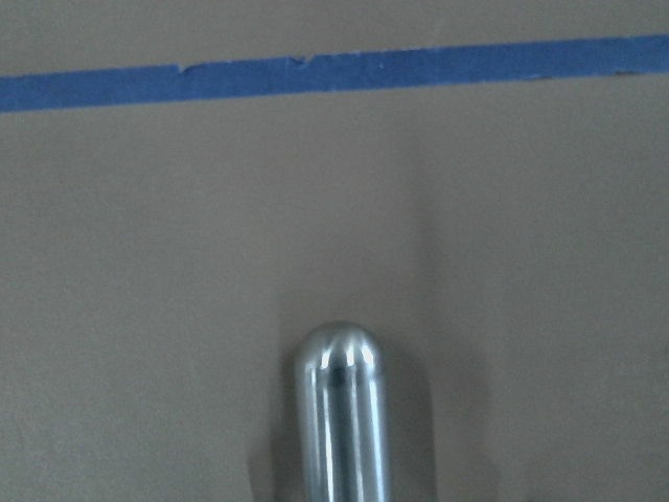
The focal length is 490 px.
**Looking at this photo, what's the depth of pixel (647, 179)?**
0.135 m

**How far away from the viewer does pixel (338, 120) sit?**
0.134 m

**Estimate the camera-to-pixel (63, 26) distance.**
0.132 m

